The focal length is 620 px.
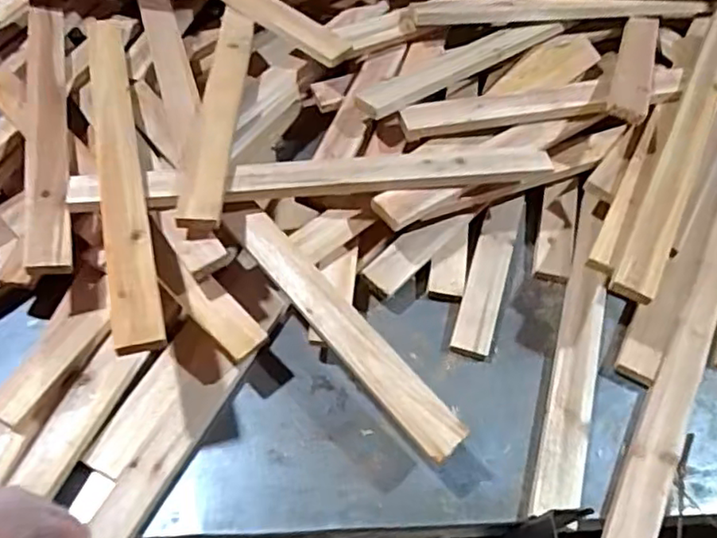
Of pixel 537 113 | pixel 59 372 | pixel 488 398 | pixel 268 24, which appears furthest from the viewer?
pixel 268 24

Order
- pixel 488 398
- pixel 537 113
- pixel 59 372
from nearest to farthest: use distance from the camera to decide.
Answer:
pixel 59 372 < pixel 488 398 < pixel 537 113

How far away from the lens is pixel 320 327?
0.586 m

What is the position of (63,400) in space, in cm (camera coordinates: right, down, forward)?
(-27.4, 12.2, 57.0)

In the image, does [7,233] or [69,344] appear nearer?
[69,344]

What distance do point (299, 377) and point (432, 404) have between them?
148 millimetres

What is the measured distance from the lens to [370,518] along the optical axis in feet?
1.846

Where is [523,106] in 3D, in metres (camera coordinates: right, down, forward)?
(0.189, -0.186, 0.721)

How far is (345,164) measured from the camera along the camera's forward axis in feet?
2.125

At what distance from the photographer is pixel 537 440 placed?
0.609 metres

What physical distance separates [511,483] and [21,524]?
1.345 feet

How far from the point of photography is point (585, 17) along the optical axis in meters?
0.844

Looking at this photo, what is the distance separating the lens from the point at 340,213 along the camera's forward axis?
2.194 feet

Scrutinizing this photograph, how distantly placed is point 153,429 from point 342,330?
0.200 metres

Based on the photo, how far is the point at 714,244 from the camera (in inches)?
28.47

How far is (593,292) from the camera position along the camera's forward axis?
678mm

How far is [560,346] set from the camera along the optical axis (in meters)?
0.652

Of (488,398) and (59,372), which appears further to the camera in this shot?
(488,398)

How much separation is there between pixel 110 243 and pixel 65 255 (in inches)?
2.05

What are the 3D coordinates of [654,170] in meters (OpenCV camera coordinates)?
(0.315, -0.105, 0.673)

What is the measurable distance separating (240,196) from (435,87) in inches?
10.40

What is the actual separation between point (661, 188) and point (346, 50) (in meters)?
0.389
